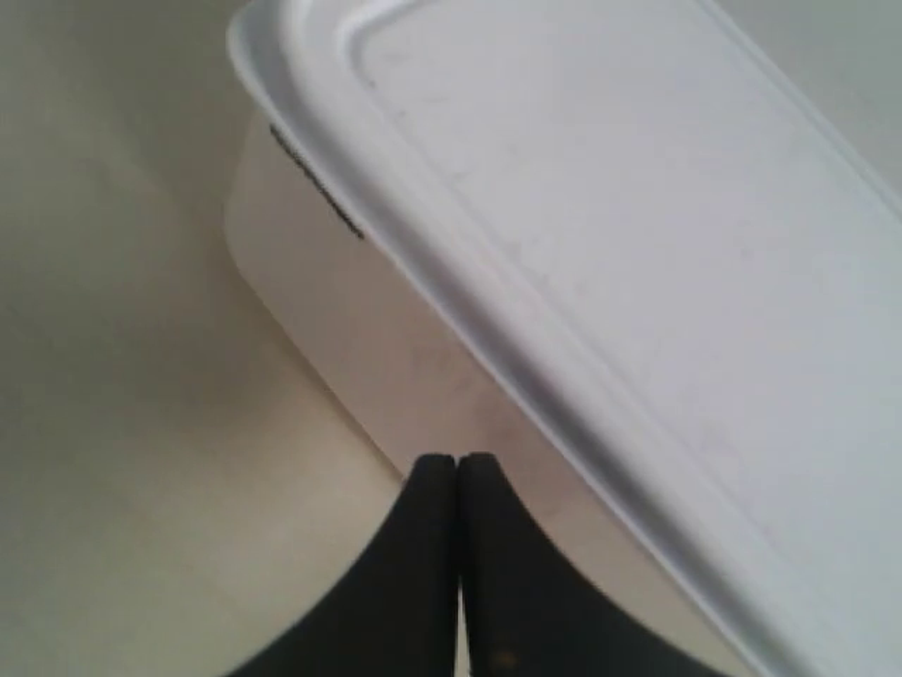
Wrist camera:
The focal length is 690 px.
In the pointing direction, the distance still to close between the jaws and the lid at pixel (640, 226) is forty-two millimetres.
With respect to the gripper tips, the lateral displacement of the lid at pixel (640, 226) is thirty-nine millimetres right.
